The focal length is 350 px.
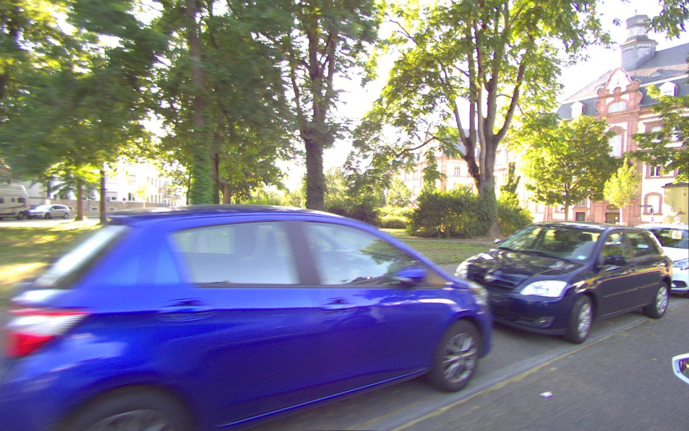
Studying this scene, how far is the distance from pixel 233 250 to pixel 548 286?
12.1 ft

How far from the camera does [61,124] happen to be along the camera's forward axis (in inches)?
224

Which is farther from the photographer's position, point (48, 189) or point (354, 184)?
point (354, 184)

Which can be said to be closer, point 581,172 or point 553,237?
point 553,237

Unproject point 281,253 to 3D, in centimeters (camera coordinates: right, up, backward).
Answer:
(-44, -23, -237)

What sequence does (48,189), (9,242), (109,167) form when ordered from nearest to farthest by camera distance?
(9,242)
(48,189)
(109,167)

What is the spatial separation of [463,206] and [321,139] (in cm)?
885

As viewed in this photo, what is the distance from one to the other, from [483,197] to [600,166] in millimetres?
18931

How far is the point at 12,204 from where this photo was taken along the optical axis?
31191 millimetres

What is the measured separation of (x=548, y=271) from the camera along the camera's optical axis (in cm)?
448

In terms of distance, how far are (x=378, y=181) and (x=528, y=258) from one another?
17.1 meters

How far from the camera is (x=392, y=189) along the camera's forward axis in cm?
7677

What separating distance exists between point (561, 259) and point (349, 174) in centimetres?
1681

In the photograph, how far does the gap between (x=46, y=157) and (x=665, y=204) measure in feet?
114

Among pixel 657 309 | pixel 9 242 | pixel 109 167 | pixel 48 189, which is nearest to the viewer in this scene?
pixel 657 309

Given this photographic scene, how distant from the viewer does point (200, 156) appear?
760 centimetres

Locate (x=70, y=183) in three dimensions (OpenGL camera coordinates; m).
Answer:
(-10.61, 1.27, -13.55)

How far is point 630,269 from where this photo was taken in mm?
5193

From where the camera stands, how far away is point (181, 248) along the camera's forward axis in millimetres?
2017

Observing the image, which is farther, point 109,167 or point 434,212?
point 109,167

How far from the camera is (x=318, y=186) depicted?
16547 millimetres

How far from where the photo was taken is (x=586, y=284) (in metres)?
4.42

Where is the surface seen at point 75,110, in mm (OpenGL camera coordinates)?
(-5015, 1907, -6518)
